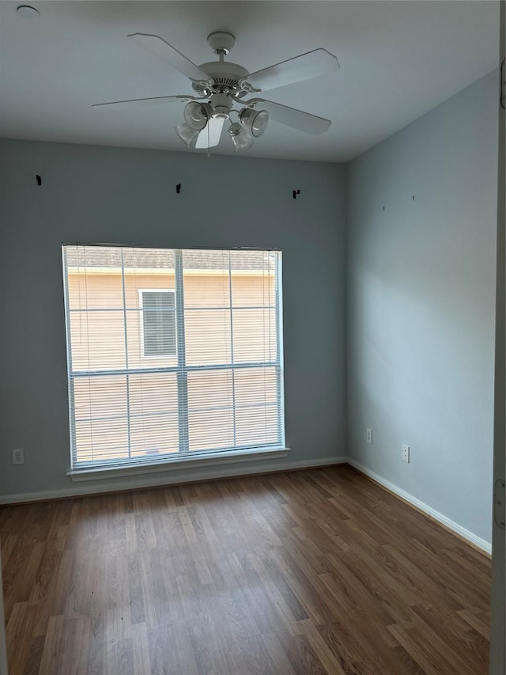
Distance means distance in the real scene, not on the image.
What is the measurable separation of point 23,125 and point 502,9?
10.2ft

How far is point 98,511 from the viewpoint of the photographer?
3.28 m

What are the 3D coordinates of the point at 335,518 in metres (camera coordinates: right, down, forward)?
(0.57, 1.24, 3.10)

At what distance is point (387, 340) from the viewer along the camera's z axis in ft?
11.9

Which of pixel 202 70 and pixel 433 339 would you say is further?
pixel 433 339

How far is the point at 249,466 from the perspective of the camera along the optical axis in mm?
3973

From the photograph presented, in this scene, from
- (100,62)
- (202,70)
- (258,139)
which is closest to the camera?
(202,70)

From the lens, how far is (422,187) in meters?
3.12

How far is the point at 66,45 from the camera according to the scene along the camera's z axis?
2.15 m

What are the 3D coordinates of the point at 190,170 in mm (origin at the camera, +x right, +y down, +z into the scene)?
(-516, -1369, 3711)

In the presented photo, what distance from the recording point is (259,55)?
2277 mm

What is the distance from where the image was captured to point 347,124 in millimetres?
3184

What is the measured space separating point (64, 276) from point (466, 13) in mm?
2988

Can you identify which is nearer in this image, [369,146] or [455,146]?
[455,146]

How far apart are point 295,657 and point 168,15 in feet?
9.05

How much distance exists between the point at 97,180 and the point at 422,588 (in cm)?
347

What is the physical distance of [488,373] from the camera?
259 cm

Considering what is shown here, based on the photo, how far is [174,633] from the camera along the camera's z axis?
2023 mm

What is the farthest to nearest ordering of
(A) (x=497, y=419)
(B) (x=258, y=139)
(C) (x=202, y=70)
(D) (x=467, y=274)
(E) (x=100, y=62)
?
(B) (x=258, y=139) > (D) (x=467, y=274) > (E) (x=100, y=62) > (C) (x=202, y=70) > (A) (x=497, y=419)

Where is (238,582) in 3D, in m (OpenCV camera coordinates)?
(-0.08, 1.30, 2.40)

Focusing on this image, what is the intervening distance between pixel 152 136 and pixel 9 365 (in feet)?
6.59

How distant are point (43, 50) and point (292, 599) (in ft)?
9.66
